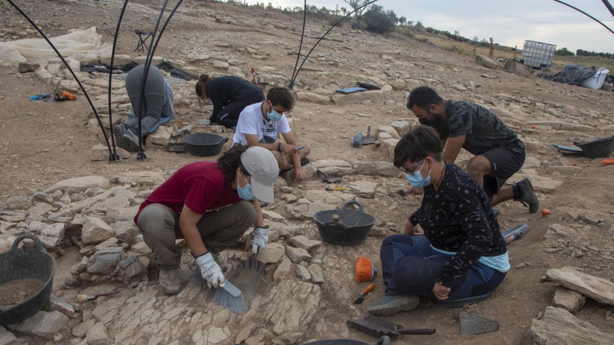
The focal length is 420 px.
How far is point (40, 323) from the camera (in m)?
2.64
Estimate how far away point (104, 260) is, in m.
3.12
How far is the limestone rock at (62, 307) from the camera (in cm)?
278.5
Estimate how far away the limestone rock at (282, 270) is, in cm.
310.9
